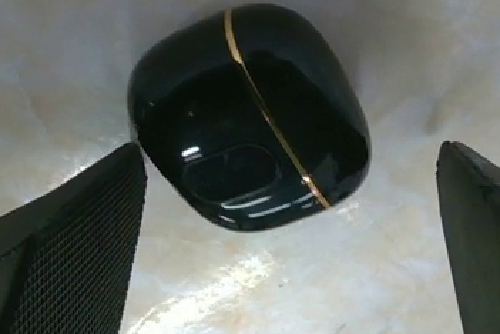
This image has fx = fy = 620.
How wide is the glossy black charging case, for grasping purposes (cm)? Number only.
4.4
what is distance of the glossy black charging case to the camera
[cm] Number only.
12.3
